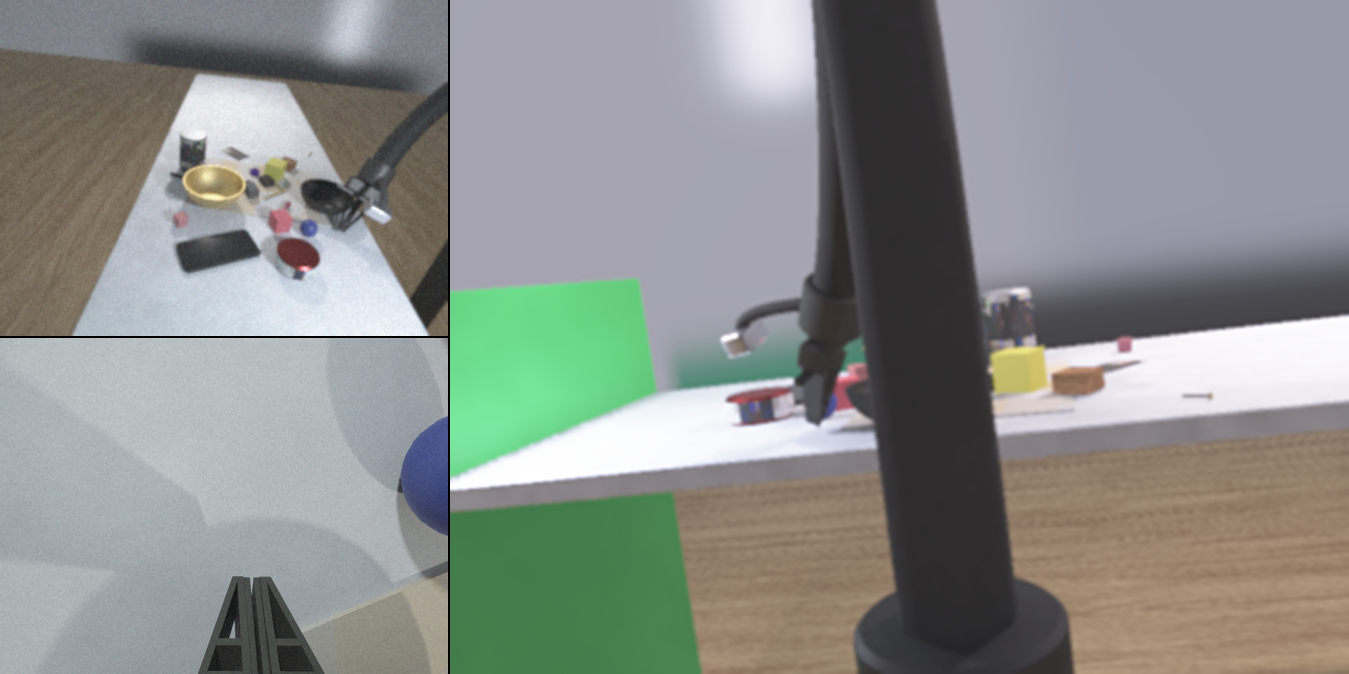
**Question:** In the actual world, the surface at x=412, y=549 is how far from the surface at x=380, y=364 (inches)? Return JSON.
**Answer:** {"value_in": 2.6}

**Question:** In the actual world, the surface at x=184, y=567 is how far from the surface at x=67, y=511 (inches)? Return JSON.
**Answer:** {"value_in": 1.4}

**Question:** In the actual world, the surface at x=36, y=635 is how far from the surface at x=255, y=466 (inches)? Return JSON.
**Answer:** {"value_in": 3.1}

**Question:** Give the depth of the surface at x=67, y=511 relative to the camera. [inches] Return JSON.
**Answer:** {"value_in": 3.8}

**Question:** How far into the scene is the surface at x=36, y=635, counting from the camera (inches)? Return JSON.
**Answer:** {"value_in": 3.9}

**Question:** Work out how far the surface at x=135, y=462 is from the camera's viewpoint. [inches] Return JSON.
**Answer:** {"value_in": 3.9}

